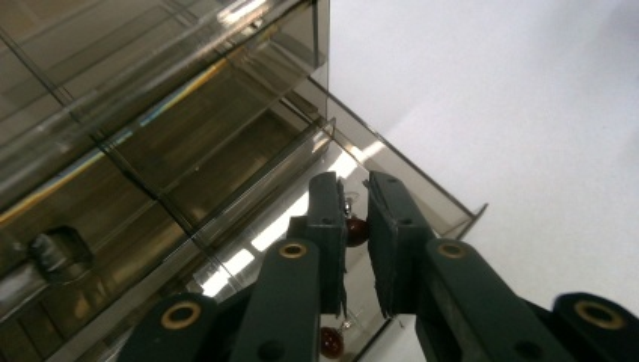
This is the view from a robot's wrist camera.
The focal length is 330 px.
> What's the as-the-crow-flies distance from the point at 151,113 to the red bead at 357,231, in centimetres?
6.3 cm
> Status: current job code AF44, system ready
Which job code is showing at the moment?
AF44
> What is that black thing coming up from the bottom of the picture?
A two-fingered gripper
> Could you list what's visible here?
A black two-fingered gripper, small dark red beads or ball-shaped pieces with metal bits, and a clear smoky plastic organizer on a white surface.
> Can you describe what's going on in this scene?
A black gripper is reaching over a transparent, smoky-tinted plastic container with several sections. A dark red, shiny round piece can be seen between its fingertips, and another lies lower down. The surface around the container is plain and white.
